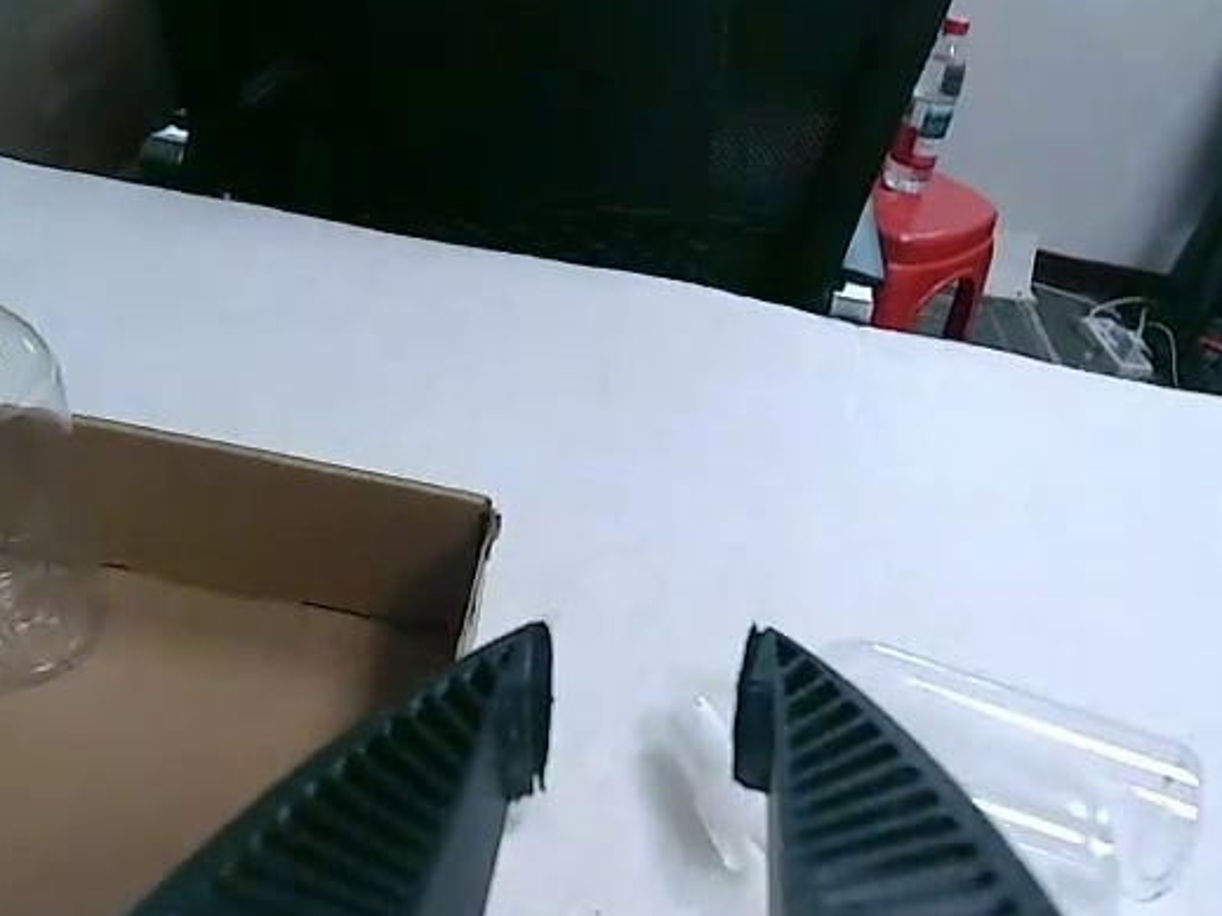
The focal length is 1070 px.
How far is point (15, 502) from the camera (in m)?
0.245
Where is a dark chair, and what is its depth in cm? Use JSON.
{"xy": [547, 85], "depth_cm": 56.3}
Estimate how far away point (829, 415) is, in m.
0.413
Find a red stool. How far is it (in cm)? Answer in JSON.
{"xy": [938, 239], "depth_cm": 110.9}
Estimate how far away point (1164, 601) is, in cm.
35.4
